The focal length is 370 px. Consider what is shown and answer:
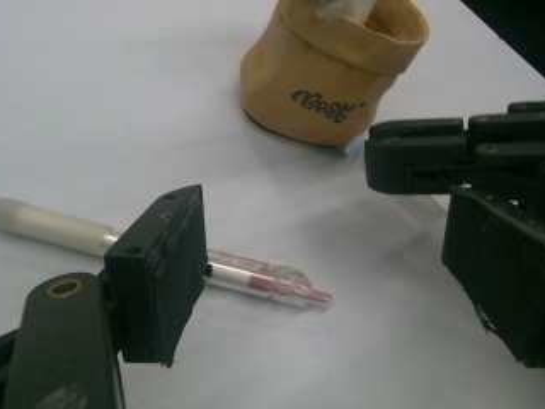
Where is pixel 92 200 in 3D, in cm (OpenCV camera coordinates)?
(-7.6, -0.2, 15.9)

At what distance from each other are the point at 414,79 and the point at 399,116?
70 mm

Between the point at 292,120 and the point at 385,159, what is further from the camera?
the point at 292,120

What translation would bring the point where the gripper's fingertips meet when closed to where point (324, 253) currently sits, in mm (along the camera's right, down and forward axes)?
(12, 17, 70)

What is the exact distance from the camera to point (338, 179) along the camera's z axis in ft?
0.711

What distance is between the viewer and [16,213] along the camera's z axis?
5.37 inches

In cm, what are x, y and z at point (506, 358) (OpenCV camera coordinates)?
(12.0, 7.9, 18.2)

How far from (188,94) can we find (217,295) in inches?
4.79

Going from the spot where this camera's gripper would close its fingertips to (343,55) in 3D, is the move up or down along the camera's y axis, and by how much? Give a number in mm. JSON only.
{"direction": "up", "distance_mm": 77}

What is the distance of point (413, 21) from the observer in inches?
7.74

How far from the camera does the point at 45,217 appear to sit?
0.140 metres

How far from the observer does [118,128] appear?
0.608ft

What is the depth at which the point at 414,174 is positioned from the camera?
148mm

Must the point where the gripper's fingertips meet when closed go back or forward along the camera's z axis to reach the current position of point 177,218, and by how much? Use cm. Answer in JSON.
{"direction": "back", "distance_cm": 2.9}

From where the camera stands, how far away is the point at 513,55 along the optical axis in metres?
0.447

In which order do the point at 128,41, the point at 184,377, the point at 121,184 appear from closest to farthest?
the point at 184,377
the point at 121,184
the point at 128,41

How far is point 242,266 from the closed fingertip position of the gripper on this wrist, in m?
0.054

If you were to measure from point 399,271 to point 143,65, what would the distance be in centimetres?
18.5

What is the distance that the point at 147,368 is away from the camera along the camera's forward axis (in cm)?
13.0

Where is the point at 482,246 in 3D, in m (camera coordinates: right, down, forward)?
(0.049, 0.010, 0.084)

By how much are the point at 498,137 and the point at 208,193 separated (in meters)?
0.134

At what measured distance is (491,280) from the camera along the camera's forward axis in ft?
0.269

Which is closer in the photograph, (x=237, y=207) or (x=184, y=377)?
(x=184, y=377)

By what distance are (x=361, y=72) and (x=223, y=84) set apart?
3.58 inches

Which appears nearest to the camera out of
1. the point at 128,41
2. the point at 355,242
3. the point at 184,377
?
the point at 184,377

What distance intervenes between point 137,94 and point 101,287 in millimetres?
159

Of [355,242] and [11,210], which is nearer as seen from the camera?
[11,210]
